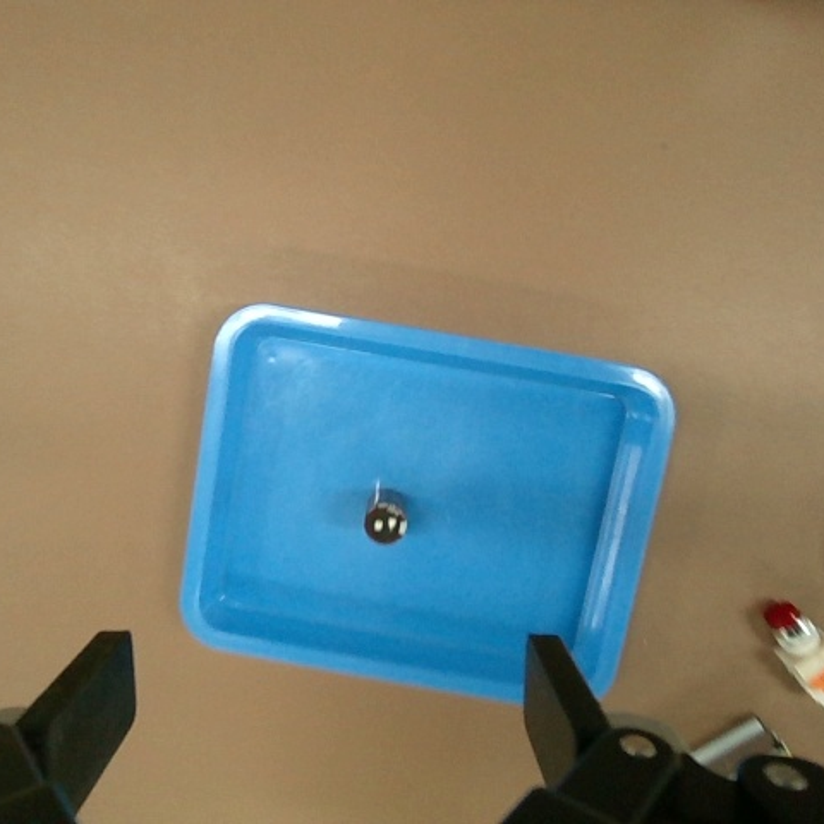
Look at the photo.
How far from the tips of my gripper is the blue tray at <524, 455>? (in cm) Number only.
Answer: 37.0
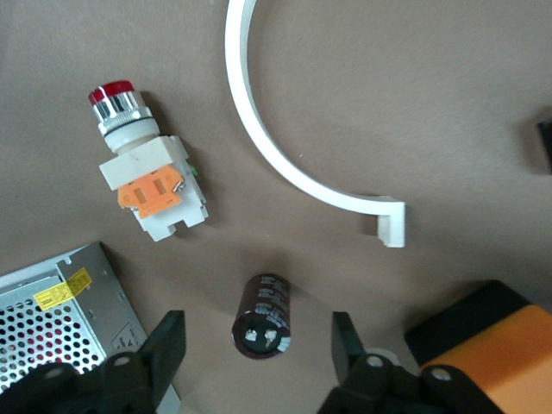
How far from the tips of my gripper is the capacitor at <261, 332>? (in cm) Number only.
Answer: 0.4
